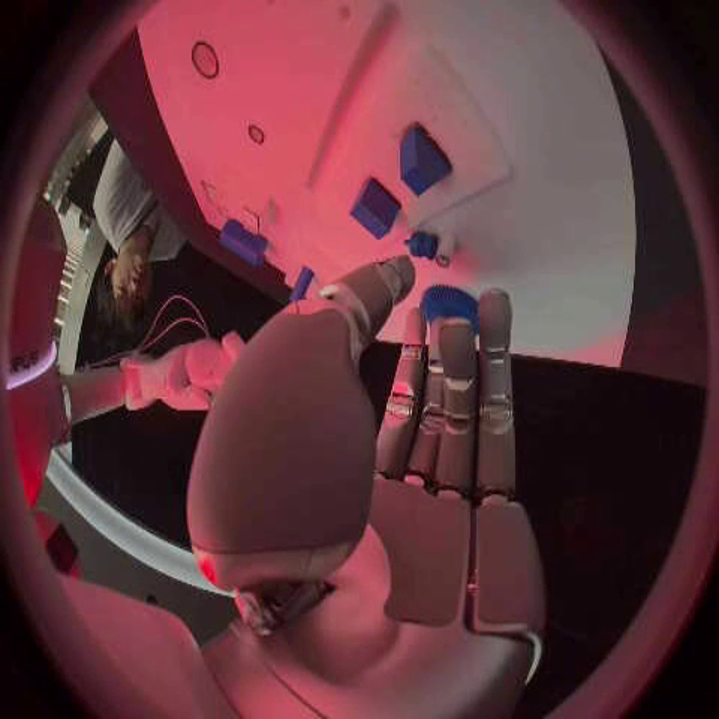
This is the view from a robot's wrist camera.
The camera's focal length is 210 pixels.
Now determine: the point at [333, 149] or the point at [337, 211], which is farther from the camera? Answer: The point at [337, 211]
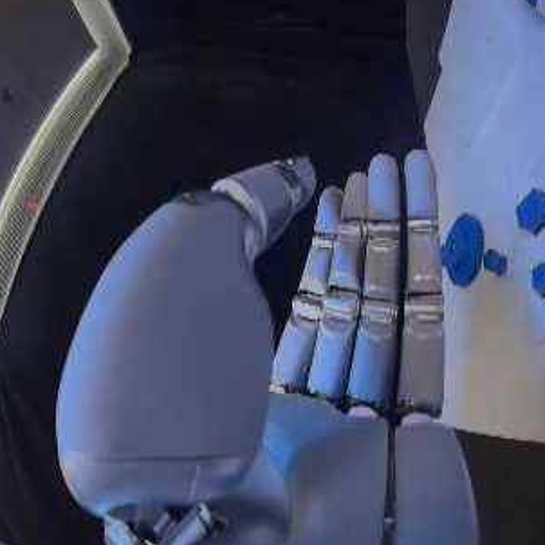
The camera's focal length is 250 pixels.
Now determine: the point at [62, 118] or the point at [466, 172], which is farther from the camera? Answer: The point at [62, 118]
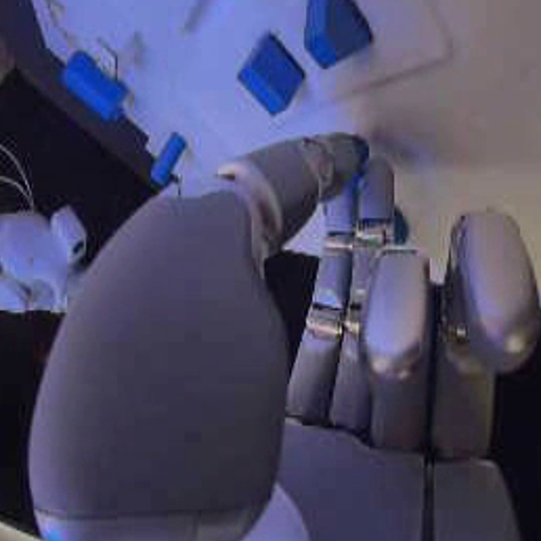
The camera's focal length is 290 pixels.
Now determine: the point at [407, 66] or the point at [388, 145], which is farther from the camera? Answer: The point at [388, 145]
